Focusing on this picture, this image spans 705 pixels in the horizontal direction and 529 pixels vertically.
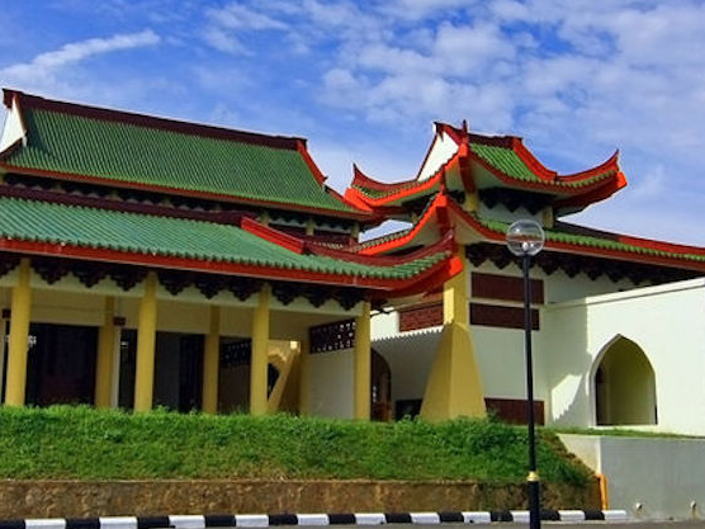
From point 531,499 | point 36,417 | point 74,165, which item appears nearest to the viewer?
point 531,499

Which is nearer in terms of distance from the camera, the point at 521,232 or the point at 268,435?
the point at 521,232

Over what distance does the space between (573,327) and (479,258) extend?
2674mm

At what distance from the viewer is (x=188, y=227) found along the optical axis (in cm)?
2253

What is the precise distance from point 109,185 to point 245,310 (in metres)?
6.63

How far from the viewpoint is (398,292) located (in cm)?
2174

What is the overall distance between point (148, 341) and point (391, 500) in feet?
18.5

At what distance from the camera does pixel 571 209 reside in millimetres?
29247

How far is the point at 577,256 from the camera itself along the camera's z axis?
25928mm

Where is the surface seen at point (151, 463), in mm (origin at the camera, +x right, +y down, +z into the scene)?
(-2845, 2812, 15691)

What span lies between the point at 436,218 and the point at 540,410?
5176mm

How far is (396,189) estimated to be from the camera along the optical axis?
95.7 feet

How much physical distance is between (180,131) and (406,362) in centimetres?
995

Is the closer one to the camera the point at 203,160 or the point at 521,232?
the point at 521,232

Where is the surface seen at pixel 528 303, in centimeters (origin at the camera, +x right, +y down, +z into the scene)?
(178, 40, 1134)

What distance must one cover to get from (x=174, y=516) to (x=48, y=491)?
5.49 feet

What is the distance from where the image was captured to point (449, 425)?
19.2 meters

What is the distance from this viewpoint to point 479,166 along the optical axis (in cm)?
2623

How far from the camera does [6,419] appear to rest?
15.9m

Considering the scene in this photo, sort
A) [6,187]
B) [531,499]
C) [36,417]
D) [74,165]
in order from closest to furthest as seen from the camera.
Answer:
[531,499] → [36,417] → [6,187] → [74,165]

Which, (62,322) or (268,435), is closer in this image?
(268,435)

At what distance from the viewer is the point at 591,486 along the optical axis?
18.7 m

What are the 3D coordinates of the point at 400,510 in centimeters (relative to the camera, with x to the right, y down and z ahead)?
(71, 368, 1673)
